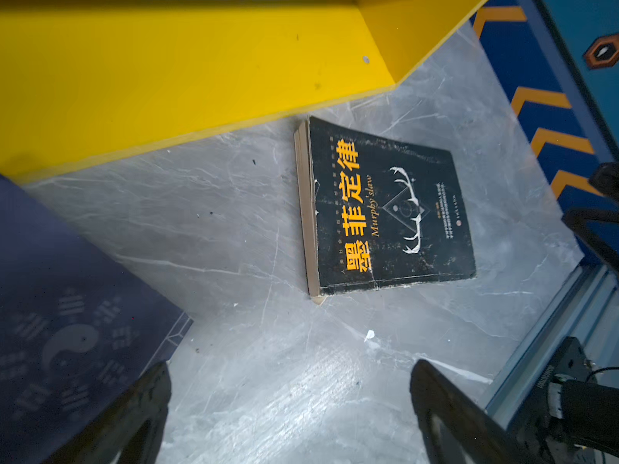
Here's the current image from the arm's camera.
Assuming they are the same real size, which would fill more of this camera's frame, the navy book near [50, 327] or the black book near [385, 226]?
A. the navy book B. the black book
A.
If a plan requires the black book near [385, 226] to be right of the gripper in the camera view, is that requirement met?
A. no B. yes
B.
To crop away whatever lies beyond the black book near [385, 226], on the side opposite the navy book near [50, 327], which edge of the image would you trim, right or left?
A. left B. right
B.
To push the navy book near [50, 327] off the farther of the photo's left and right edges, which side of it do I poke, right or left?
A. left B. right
A.
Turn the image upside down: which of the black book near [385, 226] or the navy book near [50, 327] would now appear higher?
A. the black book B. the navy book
B.
